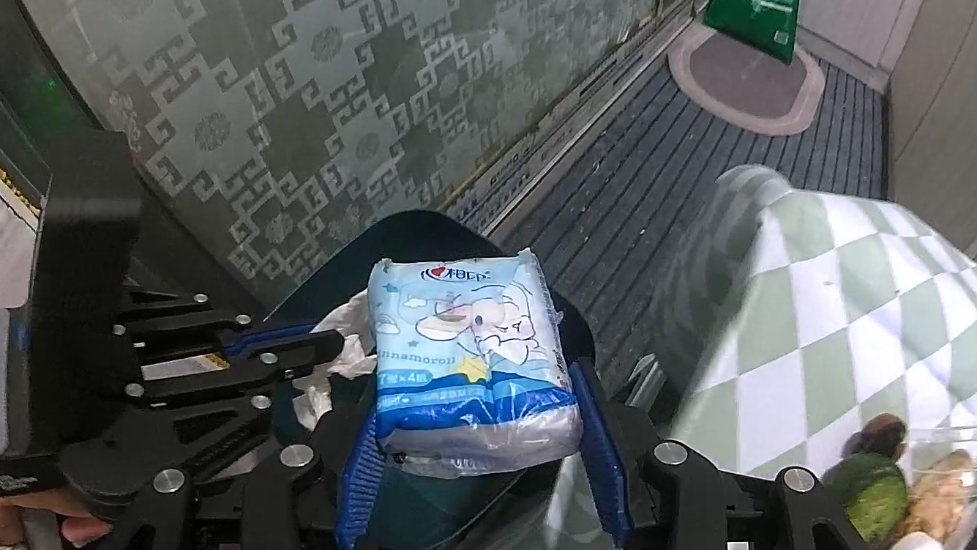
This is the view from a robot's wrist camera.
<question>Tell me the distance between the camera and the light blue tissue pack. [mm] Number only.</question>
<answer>104</answer>
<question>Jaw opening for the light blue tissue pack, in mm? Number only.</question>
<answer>47</answer>
